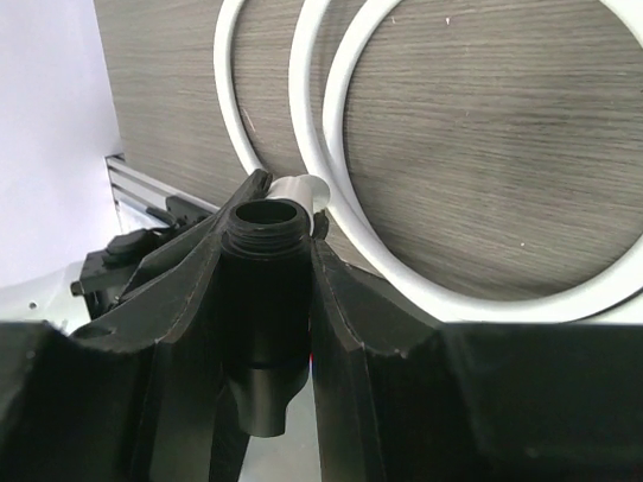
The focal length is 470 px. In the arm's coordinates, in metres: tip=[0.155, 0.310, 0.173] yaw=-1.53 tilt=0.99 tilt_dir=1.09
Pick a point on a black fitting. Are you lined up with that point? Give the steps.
Black fitting: at (266, 262)
Where the gripper would land, going straight down: (514, 153)
Error right in the image ≈ 0.022 m (measured parallel to the ground, though from here the point appears left of the landing spot)
Error up in the image ≈ 0.014 m (measured parallel to the ground, though from here the point appears below the landing spot)
Image right, in the arm's axes = (cos(yaw), sin(yaw)) = (cos(-1.53), sin(-1.53)) = (0.041, -0.999)
Image up, in the arm's axes = (-sin(yaw), cos(yaw)) = (0.999, 0.041)
Move = error right · image right + error up · image up = 0.022 · (0.041, -0.999) + 0.014 · (0.999, 0.041) = (0.015, -0.021) m
Target = tip + move = (0.155, 0.310) + (0.015, -0.021) = (0.170, 0.289) m
Length of the move = √(0.015² + (-0.021)²) = 0.026 m
Lined up (within 0.02 m)? 0.026 ≥ 0.02, so no
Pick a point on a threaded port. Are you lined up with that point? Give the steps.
Threaded port: at (268, 227)
Where the gripper would land, going straight down: (514, 153)
Error right in the image ≈ 0.017 m (measured parallel to the ground, though from here the point appears left of the landing spot)
Error up in the image ≈ 0.021 m (measured parallel to the ground, though from here the point appears below the landing spot)
Image right, in the arm's axes = (cos(yaw), sin(yaw)) = (cos(-1.53), sin(-1.53)) = (0.041, -0.999)
Image up, in the arm's axes = (-sin(yaw), cos(yaw)) = (0.999, 0.041)
Move = error right · image right + error up · image up = 0.017 · (0.041, -0.999) + 0.021 · (0.999, 0.041) = (0.022, -0.016) m
Target = tip + move = (0.155, 0.310) + (0.022, -0.016) = (0.177, 0.294) m
Length of the move = √(0.022² + (-0.016)²) = 0.027 m
Lined up (within 0.02 m)? 0.027 ≥ 0.02, so no
